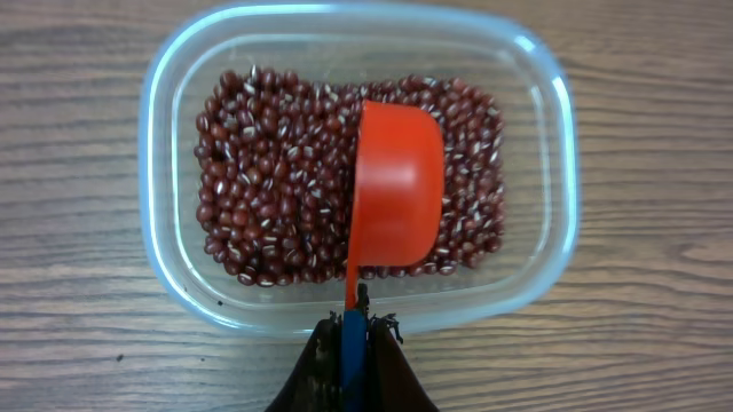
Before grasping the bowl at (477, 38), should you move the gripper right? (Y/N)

Y.

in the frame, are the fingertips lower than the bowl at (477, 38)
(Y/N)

Y.

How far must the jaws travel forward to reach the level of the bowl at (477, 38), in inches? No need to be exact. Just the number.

6

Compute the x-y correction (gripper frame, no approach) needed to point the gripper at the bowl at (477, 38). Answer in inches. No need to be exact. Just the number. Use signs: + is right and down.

3, -3

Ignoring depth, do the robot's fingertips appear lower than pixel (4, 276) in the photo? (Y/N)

Y.

